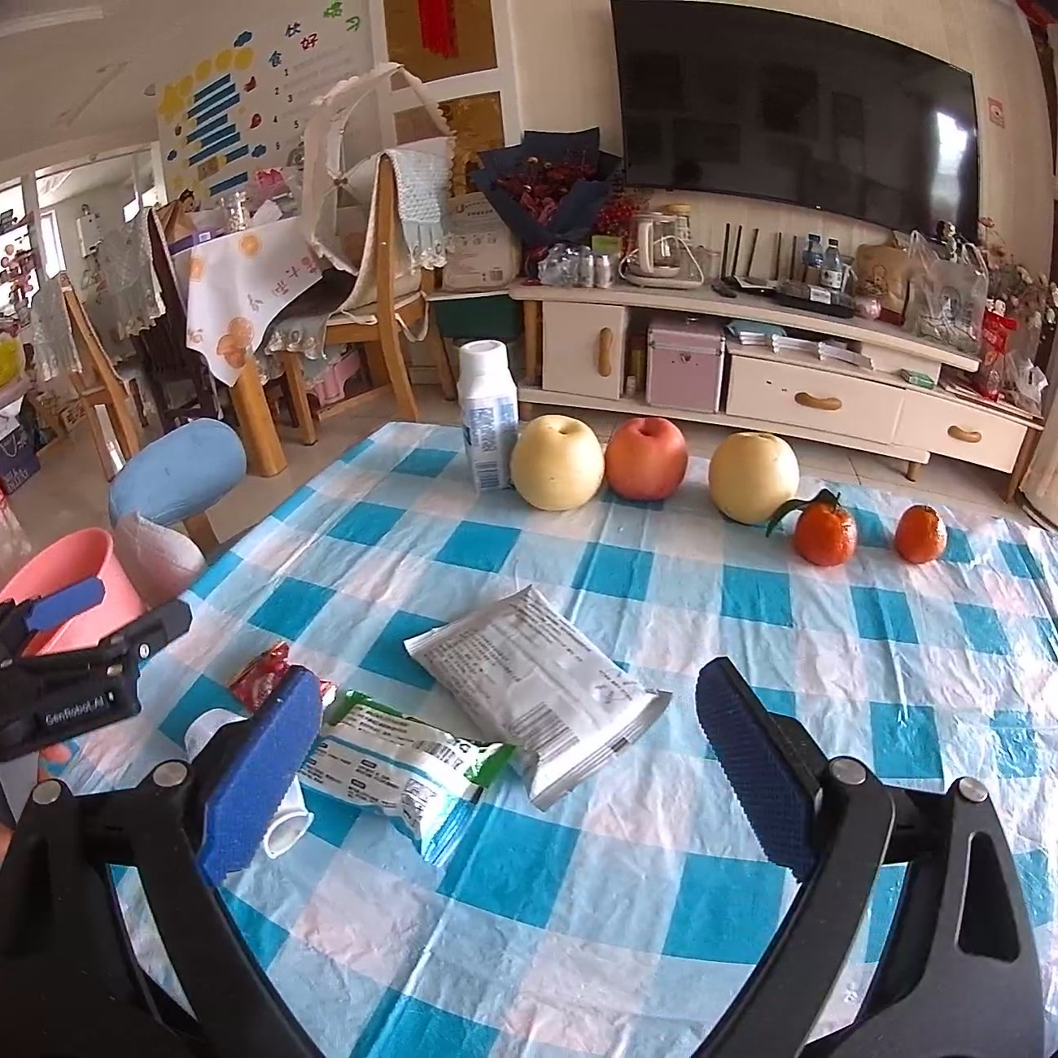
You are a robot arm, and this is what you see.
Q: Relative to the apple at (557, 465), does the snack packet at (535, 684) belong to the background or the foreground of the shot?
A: the foreground
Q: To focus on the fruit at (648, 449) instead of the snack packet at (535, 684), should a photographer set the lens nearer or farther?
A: farther
